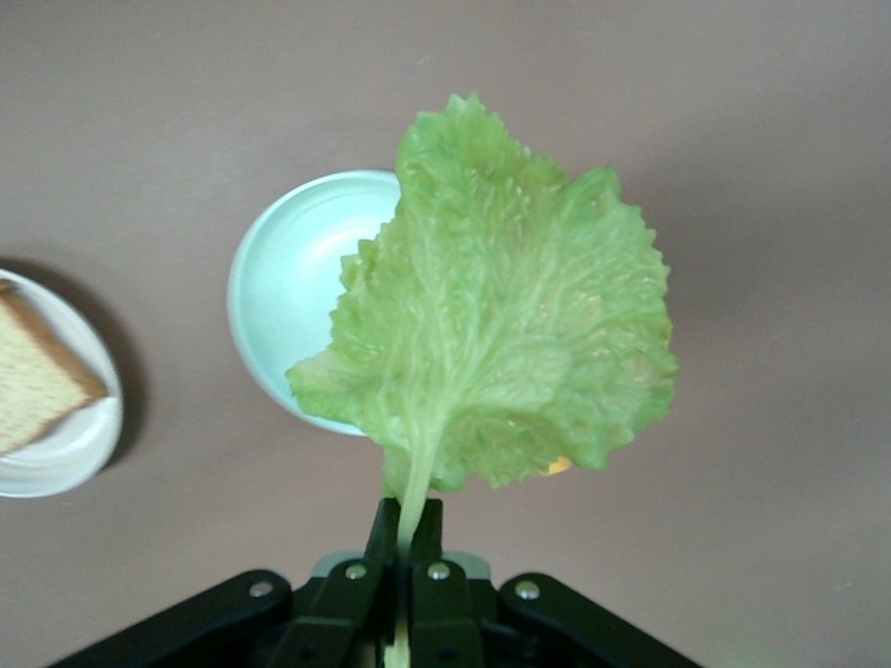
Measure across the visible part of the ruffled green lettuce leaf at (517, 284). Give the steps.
Physical size ~ 10.8 cm
Endpoints: (335, 419), (627, 205)
Apparent size = sqrt((627 - 335)**2 + (419 - 205)**2) = 362 px
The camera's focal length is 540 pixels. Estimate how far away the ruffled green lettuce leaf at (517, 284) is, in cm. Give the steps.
Depth = focal length * physical size / apparent size = 540 * 10.8 / 362 = 16.1 cm
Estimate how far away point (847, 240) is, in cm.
39.2
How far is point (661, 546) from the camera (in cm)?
48.2
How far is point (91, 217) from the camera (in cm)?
40.4
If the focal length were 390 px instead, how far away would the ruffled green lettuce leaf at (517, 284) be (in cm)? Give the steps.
Depth = focal length * physical size / apparent size = 390 * 10.8 / 362 = 11.6 cm
